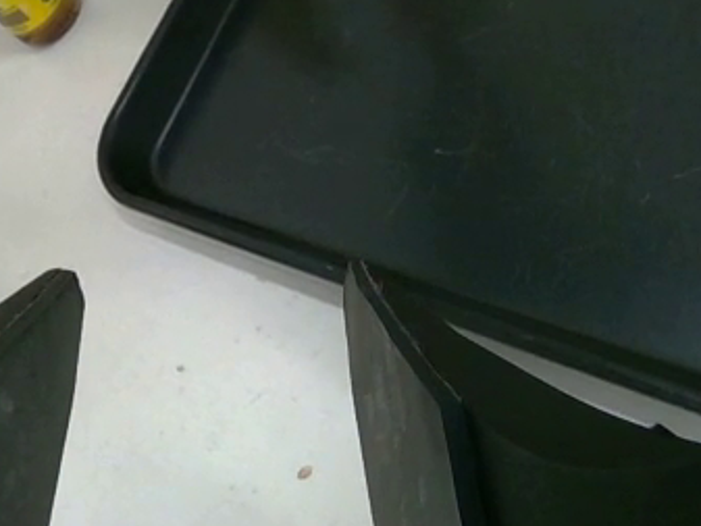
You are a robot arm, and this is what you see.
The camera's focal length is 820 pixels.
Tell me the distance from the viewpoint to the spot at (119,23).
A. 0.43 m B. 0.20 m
A
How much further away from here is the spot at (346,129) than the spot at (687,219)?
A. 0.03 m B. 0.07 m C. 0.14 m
B
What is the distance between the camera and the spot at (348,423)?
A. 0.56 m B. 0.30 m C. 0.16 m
B
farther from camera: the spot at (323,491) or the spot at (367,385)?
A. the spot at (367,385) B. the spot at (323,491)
B
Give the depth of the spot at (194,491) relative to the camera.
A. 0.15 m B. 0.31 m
B
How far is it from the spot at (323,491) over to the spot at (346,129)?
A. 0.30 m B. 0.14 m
B
